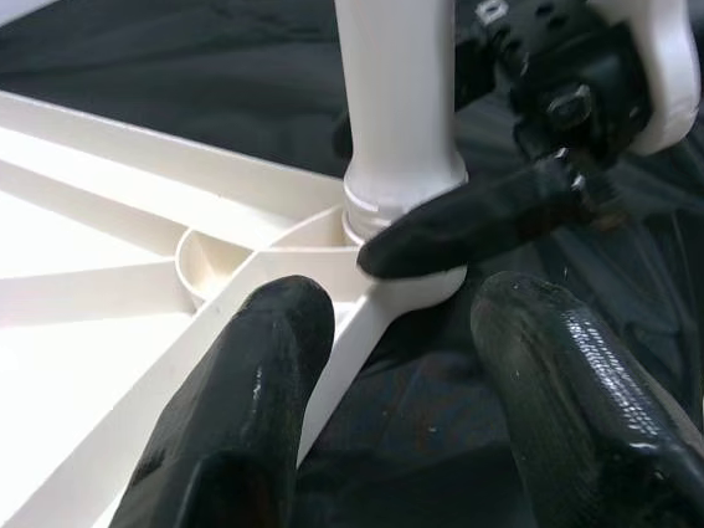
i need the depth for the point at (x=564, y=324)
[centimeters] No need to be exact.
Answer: 7
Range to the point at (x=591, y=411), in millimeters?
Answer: 60
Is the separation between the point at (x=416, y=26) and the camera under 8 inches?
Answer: Yes
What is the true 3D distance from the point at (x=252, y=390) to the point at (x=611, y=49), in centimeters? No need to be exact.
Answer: 14
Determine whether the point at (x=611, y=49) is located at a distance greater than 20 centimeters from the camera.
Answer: No
